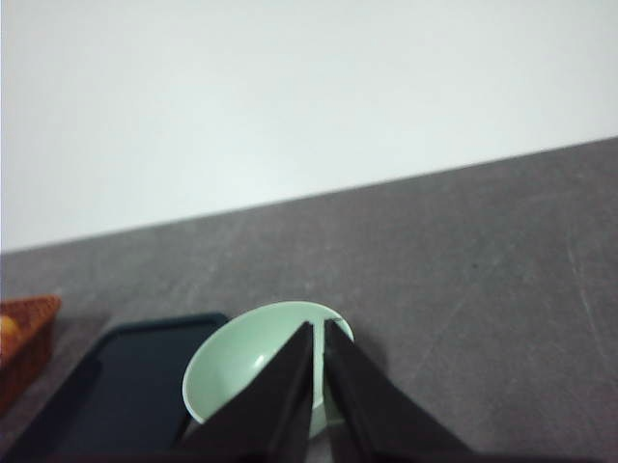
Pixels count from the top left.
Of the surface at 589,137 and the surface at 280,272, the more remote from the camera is the surface at 589,137.
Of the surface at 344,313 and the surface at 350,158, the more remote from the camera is the surface at 350,158.
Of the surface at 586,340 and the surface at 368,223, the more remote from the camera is the surface at 368,223.
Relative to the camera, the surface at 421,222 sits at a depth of 0.593 metres.
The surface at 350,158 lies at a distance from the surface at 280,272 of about 0.265 metres.
